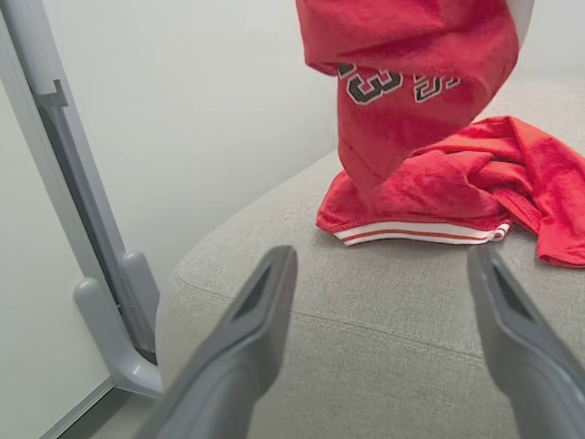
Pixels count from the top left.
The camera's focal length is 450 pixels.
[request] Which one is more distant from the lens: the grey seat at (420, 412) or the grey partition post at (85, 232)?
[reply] grey partition post
